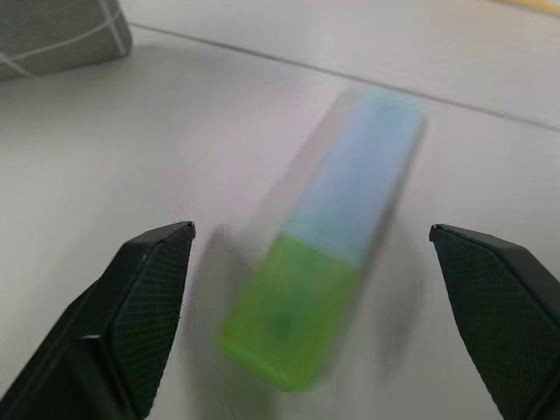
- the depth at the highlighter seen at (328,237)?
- 4.5 in
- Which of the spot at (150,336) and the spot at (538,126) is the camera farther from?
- the spot at (538,126)
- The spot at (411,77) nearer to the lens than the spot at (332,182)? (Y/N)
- N
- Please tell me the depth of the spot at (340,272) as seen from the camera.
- 4.2 in
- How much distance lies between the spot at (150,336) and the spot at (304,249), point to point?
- 2.2 in
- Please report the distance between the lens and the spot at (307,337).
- 3.8 in
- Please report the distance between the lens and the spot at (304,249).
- 4.4 in
